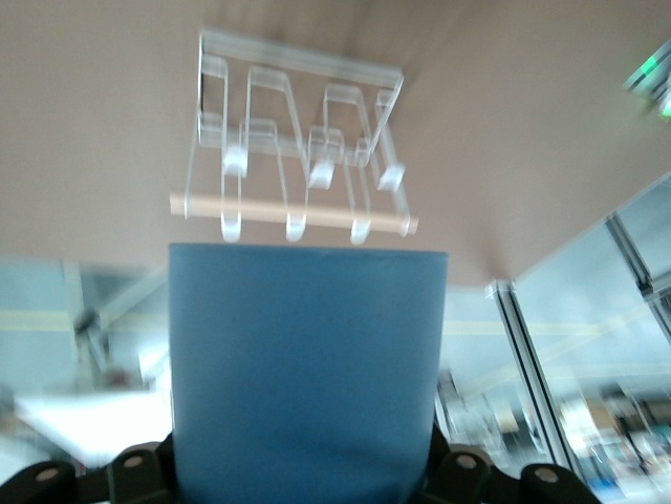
<question>Please tell me the depth of the rack at (299, 146) as seen from the camera.
A. 2.471 meters B. 0.552 meters C. 1.167 meters</question>
<answer>B</answer>
<question>Camera-to-cup at (306, 368) range?
A. 0.086 meters B. 0.032 meters C. 0.053 meters</question>
<answer>A</answer>
<question>Between the surface at (115, 403) and the dowel at (295, 212), what's closest to the camera?
A. the surface at (115, 403) B. the dowel at (295, 212)</question>
<answer>B</answer>
